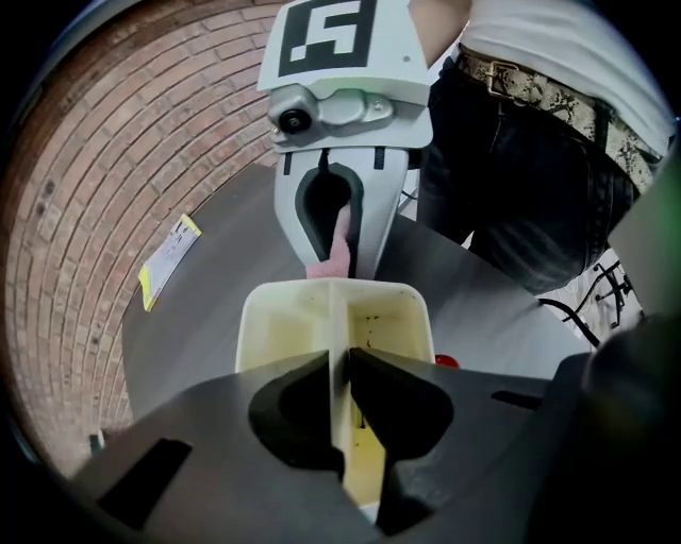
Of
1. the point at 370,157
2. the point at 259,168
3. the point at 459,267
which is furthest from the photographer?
the point at 259,168

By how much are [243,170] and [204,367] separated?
22.58 inches

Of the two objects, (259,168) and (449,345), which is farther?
(259,168)

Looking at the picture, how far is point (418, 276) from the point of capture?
0.18m

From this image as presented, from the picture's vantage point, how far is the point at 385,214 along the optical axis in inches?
3.53

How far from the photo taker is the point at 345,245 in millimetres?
102

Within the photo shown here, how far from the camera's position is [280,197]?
106 mm

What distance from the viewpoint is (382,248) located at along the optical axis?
98 millimetres

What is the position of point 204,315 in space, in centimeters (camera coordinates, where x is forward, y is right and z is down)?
(22.1, -23.3, 7.8)

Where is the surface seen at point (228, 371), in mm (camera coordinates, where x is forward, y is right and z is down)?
(173, -156, 141)

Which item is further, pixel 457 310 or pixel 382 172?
pixel 457 310

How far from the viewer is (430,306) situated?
16.3 centimetres

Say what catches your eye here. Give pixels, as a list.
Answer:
- box (282,329)

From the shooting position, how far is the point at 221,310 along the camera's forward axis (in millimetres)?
217

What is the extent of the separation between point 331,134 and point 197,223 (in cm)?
50.2

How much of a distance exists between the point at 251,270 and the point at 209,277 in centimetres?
11.0

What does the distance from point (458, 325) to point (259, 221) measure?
1.175ft

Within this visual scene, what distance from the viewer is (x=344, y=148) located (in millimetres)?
84
